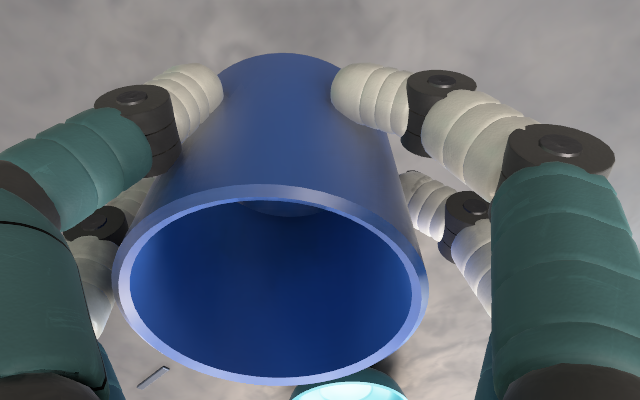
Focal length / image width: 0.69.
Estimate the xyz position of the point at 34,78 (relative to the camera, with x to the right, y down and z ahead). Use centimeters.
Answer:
(-16.4, -7.0, 25.5)

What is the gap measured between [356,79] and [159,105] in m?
0.047

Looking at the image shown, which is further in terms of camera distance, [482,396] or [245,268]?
[245,268]

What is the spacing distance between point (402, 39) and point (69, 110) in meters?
0.201

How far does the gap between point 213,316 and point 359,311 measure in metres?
0.045

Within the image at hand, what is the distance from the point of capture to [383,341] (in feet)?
0.400

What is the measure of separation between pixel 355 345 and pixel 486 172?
6.9 centimetres

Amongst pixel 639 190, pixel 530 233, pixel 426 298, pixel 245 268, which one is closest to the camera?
pixel 530 233

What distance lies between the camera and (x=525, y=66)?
0.257 meters

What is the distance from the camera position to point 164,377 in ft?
1.460

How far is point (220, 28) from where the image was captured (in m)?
0.241

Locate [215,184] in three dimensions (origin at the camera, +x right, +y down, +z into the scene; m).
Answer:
(-0.020, -0.003, 0.087)

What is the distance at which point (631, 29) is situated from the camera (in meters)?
0.245

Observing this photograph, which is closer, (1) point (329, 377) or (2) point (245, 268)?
(1) point (329, 377)

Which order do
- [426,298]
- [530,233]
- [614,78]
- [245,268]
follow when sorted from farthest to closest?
1. [614,78]
2. [245,268]
3. [426,298]
4. [530,233]

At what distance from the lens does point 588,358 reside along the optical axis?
0.152 ft

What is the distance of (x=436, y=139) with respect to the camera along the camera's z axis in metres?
0.097

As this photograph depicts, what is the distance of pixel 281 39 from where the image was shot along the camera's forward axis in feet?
0.803

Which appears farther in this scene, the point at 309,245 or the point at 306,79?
the point at 309,245

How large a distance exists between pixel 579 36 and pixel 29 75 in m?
0.310

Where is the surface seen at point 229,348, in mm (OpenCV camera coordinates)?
(-27, 45, 134)

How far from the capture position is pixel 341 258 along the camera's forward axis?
158mm

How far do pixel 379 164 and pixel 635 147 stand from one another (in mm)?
265
